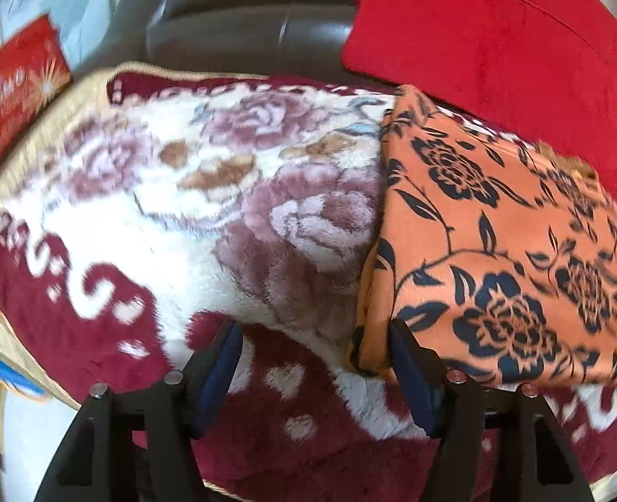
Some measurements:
Comparing point (101, 209) and point (481, 70), the more distant object is point (481, 70).
The depth of point (278, 405) is 0.119 meters.
When point (277, 426) and point (523, 128) are compared by camera distance, the farther is point (523, 128).
